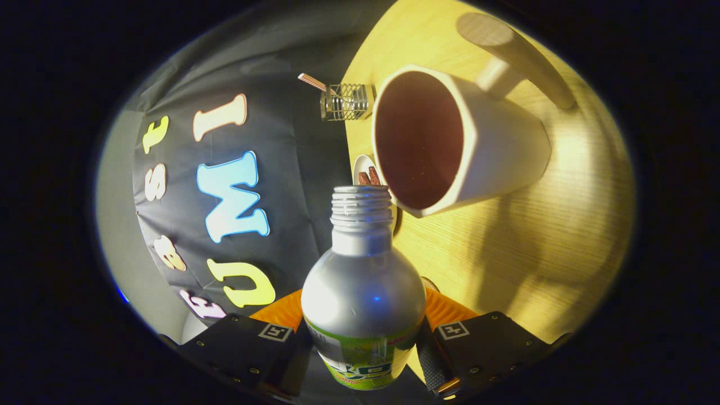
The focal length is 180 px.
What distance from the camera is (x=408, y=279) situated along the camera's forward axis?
79mm

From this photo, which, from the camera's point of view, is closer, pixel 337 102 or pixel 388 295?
pixel 388 295

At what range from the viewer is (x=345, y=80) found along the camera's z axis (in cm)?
51.6

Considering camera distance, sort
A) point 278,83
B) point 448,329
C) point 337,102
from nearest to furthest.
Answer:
point 448,329
point 337,102
point 278,83

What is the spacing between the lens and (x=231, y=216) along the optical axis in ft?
1.91

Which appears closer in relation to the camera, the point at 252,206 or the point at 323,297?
the point at 323,297

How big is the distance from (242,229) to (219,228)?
11.5 centimetres

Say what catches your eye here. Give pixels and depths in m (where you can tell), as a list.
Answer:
- white cup (450, 140)
- small white saucer-like disc (363, 166): 0.471 m
- small wire-mesh holder (343, 101)
- silver bottle (363, 292): 0.069 m
- table (506, 236): 0.132 m

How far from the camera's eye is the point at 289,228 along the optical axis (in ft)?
2.15

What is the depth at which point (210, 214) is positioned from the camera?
1.811ft

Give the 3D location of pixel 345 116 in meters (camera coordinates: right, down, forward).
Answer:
(-0.053, -0.282, 0.429)

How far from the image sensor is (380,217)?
0.08 m

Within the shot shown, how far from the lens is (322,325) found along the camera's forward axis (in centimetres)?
6.8

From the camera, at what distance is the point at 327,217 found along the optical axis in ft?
2.25

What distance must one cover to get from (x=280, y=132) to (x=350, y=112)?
13.43 inches

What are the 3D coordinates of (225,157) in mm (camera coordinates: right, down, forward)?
(-546, -233, 540)

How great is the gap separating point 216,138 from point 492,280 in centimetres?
92.1

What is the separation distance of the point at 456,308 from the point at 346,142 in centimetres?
69.4
